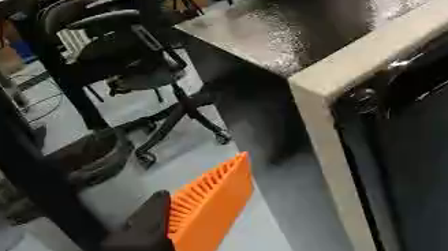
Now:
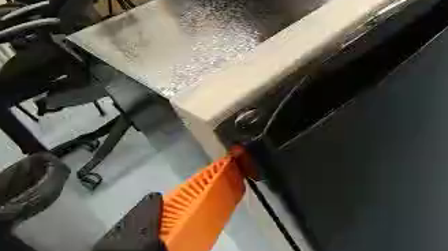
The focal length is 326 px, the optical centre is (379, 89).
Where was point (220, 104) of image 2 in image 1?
[334, 82]
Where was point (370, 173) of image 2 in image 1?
[442, 160]
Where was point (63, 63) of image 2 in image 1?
[139, 50]
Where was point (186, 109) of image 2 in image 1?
[302, 86]
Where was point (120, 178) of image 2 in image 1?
[172, 160]
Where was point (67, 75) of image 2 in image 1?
[139, 62]
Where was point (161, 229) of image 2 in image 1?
on the gripper
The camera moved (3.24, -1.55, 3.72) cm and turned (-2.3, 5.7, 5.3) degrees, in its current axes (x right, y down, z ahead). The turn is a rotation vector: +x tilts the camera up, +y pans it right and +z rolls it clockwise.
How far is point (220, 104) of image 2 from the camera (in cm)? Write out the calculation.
Same point in image 1: (334, 82)
Lens distortion: small
With the camera's turn undone = (334, 82) rotated by (2.3, -5.7, -5.3) degrees = (299, 74)
Shift in x = 299 - 220 = 79 px
Pixels from centre = 299 - 379 = -80 px
Depth = (focal length * move right - pixels from centre * move ahead) / shift = (326 * 3.24 - (-80) * 3.72) / 79 = (1056.24 - (-297.6)) / 79 = 1353.84 / 79 = 17.1 cm
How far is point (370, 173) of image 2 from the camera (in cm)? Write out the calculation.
Same point in image 1: (442, 160)
Lens distortion: small
With the camera's turn undone = (442, 160) rotated by (2.3, -5.7, -5.3) degrees = (414, 141)
Shift in x = 414 - 370 = 44 px
Pixels from centre = 414 - 379 = 35 px
Depth = (focal length * move right - pixels from centre * move ahead) / shift = (326 * 3.24 - 35 * 3.72) / 44 = (1056.24 - 130.2) / 44 = 926.04 / 44 = 21.0 cm
